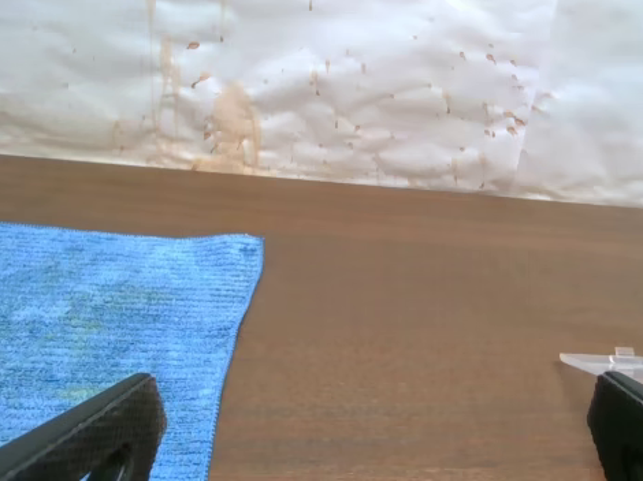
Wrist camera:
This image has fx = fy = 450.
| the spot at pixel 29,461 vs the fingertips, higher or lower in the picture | lower |
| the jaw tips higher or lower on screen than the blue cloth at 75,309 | lower |
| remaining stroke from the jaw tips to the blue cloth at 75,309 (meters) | 0.194 |
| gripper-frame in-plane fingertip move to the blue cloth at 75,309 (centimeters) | left 23.7, down 12.8 |
